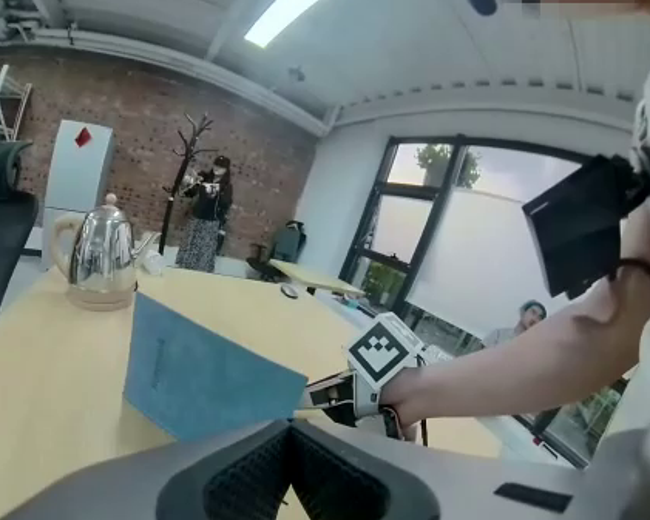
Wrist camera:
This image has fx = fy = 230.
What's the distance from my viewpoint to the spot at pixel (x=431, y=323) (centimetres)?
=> Depth: 217.2 cm.
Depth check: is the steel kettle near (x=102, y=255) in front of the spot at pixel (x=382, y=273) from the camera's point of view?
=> Yes.
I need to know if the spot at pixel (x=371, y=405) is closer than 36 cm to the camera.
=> Yes.
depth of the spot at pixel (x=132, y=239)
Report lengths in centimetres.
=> The spot at pixel (x=132, y=239) sits about 41.3 cm away.
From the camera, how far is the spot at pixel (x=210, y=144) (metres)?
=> Estimated at 2.740 m.
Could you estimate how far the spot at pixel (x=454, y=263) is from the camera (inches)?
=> That's 84.8 in.
